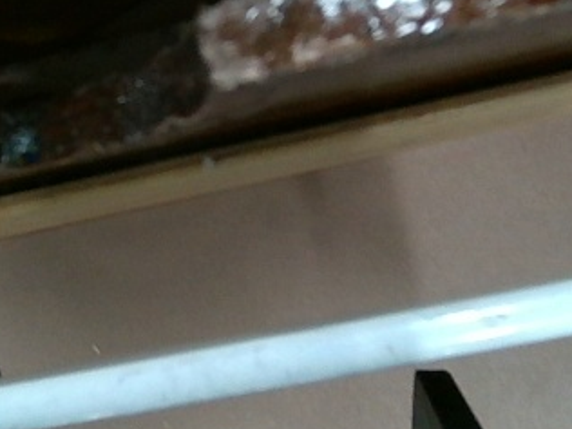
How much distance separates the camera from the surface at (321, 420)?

About 25.3 centimetres

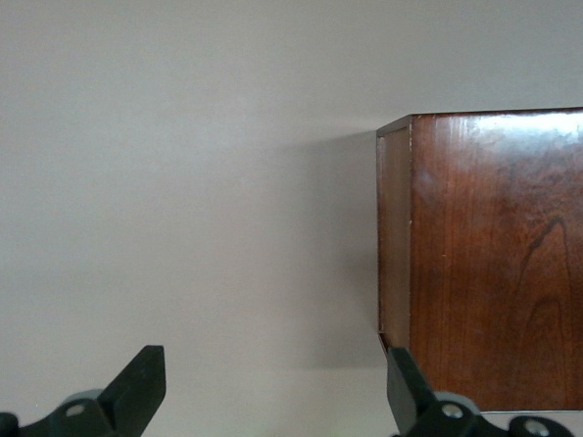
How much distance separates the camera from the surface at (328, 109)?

About 59.9 centimetres

